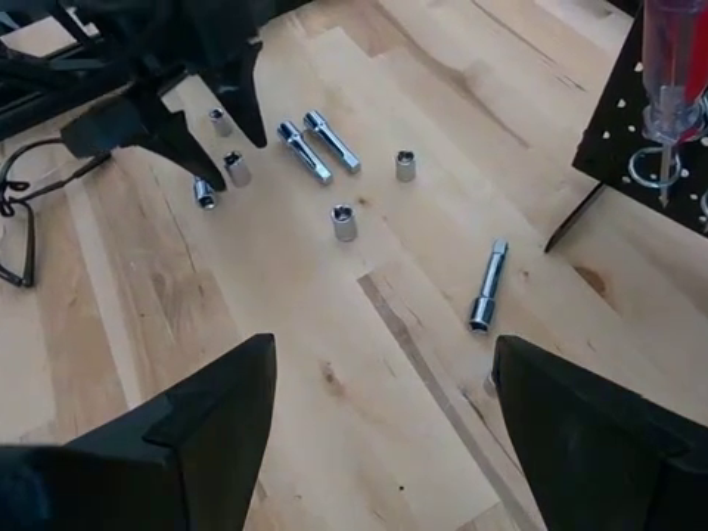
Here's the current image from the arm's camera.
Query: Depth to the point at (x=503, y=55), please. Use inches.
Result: Roughly 17.5 in from the viewpoint.
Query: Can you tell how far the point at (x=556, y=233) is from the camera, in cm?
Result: I'd say 34.0 cm.
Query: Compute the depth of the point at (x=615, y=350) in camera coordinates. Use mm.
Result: I'd estimate 300 mm.
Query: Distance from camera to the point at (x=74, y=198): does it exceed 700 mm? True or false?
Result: false
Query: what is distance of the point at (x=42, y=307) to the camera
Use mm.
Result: Its depth is about 360 mm.
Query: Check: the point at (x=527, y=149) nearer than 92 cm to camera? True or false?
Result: true
